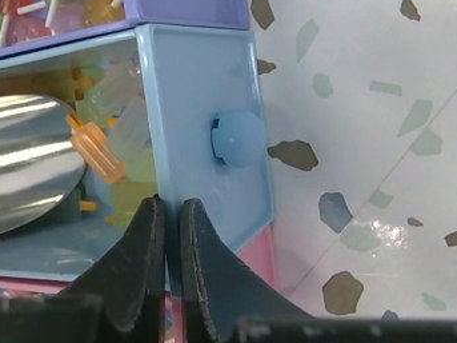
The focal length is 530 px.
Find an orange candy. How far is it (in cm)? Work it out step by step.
Location: (99, 152)
Opposite edges: (70, 114), (119, 180)
Size in the image = sqrt((119 - 70)^2 + (180 - 114)^2) = 82 px
True size: about 3.5 cm
Distance = focal length * true size / size in the image = 530 * 3.5 / 82 = 22.6 cm
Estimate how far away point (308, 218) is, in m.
0.201
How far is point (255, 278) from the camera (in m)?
0.085
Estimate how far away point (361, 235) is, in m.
0.193
